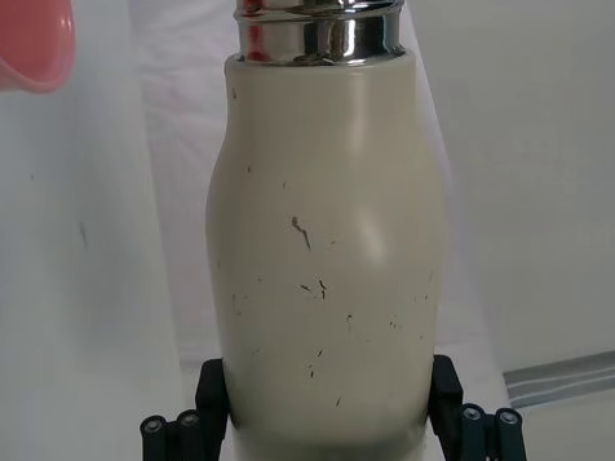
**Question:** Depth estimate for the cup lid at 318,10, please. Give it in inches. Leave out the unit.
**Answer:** 4.4

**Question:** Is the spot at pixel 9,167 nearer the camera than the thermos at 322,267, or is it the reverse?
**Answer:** thermos at 322,267

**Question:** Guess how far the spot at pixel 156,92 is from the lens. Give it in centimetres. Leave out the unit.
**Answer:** 57.8

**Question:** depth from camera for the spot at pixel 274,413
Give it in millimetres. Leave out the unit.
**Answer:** 152

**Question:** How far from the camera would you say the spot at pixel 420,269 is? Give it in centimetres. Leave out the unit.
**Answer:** 13.9

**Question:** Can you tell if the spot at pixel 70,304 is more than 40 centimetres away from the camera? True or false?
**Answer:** False

